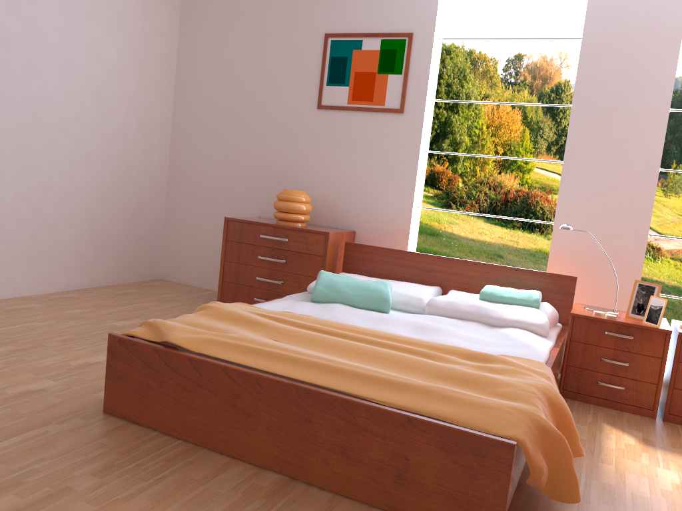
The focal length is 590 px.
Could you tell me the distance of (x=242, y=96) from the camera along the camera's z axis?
14.5 ft

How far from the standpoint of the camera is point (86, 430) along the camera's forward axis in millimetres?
1985

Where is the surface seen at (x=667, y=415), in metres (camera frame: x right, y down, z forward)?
(1.51, 0.74, 2.73)

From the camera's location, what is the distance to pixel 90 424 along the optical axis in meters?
2.04

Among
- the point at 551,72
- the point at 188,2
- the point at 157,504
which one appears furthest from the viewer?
the point at 551,72

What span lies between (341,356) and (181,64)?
11.3 ft

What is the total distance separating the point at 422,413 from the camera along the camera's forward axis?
1.66m

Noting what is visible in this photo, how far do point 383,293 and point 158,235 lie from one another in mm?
2486

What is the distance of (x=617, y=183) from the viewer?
3394 millimetres

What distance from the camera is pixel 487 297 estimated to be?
3121 millimetres

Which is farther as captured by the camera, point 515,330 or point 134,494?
point 515,330

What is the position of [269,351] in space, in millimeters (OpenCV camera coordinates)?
(-241, 324, 1988)

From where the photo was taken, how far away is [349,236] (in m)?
4.02

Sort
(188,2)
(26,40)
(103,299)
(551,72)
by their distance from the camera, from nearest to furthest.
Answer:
(26,40) < (103,299) < (188,2) < (551,72)

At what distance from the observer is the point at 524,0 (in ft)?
18.1

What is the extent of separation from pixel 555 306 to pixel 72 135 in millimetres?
3227

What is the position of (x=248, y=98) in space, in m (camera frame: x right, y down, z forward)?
(-0.69, -1.17, 4.41)

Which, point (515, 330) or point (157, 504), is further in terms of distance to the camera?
point (515, 330)

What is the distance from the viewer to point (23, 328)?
3067 millimetres

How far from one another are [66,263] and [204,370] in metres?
2.53

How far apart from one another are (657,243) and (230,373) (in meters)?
4.49

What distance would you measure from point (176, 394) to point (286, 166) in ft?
8.45
